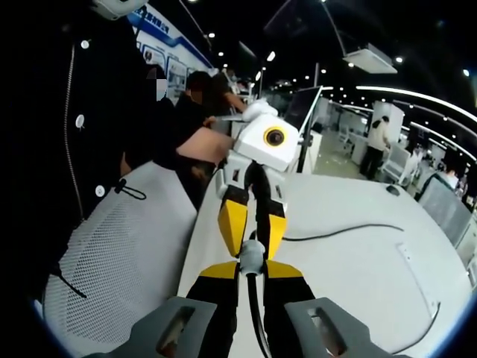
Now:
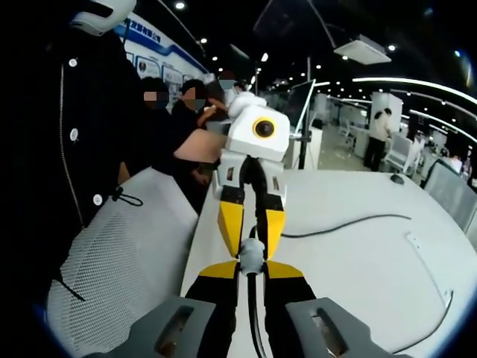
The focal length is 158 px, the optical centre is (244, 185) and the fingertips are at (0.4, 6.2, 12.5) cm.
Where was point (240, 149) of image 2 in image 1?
[247, 153]
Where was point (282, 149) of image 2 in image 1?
[288, 159]
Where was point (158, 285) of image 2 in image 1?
[156, 282]
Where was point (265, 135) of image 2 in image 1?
[275, 143]
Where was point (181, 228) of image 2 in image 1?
[180, 224]
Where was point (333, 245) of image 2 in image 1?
[329, 250]
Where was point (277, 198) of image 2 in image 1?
[279, 205]
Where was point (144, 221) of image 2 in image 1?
[145, 215]
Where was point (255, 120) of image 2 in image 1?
[267, 128]
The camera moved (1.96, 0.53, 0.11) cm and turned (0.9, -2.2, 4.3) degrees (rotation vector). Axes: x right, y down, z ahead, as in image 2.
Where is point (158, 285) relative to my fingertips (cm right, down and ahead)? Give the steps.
Same point in image 1: (156, 282)
Lens distortion: too large to triangulate
Estimated depth ≈ 20.2 cm
Right of the camera ≈ -14.9 cm
Down from the camera ≈ 17.2 cm
From the fingertips = (right, down, depth) − fingertips = (-14.9, 17.2, 20.2) − (0.4, 6.2, 12.5) = (-15.3, 11.0, 7.7) cm
Between the fingers? no
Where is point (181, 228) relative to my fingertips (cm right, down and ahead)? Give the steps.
Same point in image 1: (180, 224)
Lens distortion: small
With the camera's turn undone = (180, 224) rotated by (-0.9, 2.2, -4.3) degrees = (190, 230)
Parallax in x = 190 − 181 = 9 px, too small to triangulate
Estimated depth ≈ 32.9 cm
Right of the camera ≈ -14.4 cm
Down from the camera ≈ 9.8 cm
From the fingertips = (right, down, depth) − fingertips = (-14.4, 9.8, 32.9) − (0.4, 6.2, 12.5) = (-14.8, 3.6, 20.4) cm
Between the fingers? no
